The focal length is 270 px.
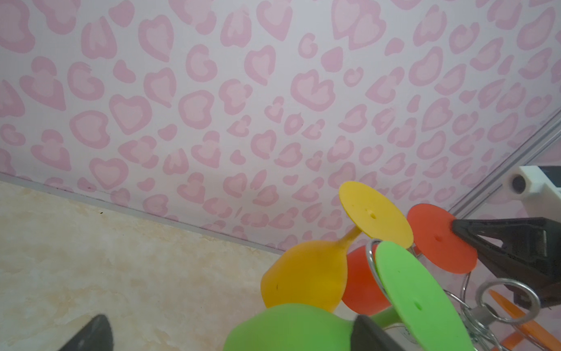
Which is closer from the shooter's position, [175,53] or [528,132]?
[175,53]

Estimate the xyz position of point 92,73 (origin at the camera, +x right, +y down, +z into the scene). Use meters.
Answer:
(-0.308, -0.158, 0.398)

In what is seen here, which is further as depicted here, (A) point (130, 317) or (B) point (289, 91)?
(B) point (289, 91)

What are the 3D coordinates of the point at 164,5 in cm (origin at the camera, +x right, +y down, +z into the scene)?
(-17.9, -24.4, 39.2)

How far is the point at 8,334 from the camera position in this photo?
27.3 centimetres

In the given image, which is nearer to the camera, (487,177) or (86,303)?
(86,303)

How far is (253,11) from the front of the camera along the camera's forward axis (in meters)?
0.446

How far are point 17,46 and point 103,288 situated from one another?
370 mm

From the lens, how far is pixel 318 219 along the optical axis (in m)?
0.764

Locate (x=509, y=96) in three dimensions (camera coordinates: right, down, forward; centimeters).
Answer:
(50.2, -16.8, 72.9)

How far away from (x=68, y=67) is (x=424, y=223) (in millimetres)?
539

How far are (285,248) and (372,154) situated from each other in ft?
1.072

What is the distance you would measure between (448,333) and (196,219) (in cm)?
54.0

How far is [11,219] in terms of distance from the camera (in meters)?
0.362

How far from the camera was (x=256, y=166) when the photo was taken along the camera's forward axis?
0.609 m

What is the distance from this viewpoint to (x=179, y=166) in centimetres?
54.3

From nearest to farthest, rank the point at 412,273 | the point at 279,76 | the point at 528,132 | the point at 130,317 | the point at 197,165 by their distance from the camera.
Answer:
the point at 412,273
the point at 130,317
the point at 279,76
the point at 197,165
the point at 528,132

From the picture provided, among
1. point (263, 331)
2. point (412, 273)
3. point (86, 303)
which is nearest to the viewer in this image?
point (412, 273)

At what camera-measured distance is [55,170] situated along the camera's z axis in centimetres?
45.5

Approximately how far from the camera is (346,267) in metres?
0.313

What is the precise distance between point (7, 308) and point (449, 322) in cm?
46.5

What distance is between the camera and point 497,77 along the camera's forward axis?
69.1 cm

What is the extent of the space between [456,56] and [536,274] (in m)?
0.461
